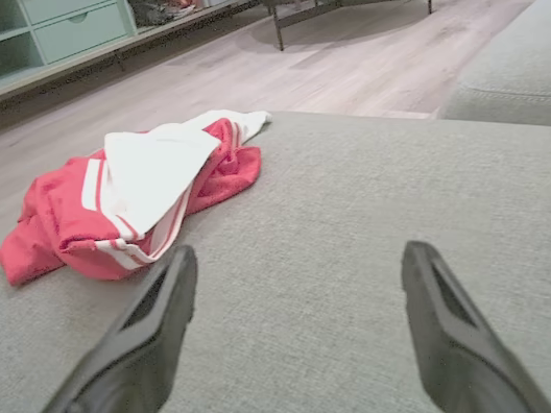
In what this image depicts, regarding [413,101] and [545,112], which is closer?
[545,112]

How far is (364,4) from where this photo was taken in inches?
107.93

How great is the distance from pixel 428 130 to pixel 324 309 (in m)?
0.242

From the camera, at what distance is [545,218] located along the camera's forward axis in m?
0.288

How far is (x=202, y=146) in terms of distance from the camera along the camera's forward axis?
0.398 m

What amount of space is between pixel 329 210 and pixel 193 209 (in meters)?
0.105

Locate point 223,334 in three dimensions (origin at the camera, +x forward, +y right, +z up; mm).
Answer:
(272, -27, -68)

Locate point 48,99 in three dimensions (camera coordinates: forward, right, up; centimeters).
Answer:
(233.5, -101.3, 47.7)

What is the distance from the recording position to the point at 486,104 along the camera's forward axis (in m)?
0.602

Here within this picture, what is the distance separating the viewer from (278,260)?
1.027 feet

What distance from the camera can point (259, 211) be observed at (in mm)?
370

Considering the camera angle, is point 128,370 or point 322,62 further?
point 322,62

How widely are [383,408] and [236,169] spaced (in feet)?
0.808

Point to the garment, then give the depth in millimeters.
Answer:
(123,198), 373 millimeters

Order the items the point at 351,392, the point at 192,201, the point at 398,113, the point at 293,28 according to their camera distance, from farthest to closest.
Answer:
the point at 293,28, the point at 398,113, the point at 192,201, the point at 351,392

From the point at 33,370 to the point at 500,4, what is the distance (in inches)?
97.96

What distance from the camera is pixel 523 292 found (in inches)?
9.61

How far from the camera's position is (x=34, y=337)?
12.41 inches
